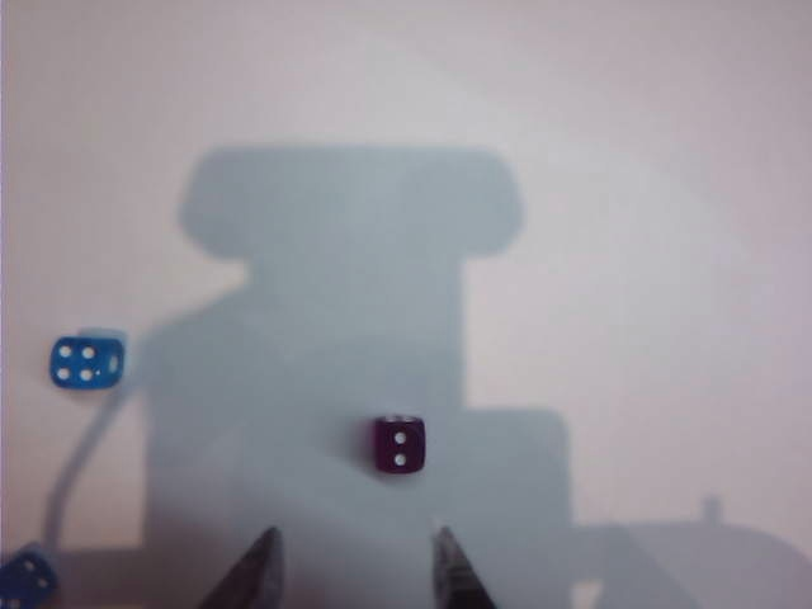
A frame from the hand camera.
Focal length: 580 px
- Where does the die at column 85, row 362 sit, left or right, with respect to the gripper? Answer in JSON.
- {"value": "left"}
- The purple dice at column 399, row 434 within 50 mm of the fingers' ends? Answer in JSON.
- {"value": true}
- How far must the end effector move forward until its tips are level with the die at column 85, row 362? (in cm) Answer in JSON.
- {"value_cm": 3.8}
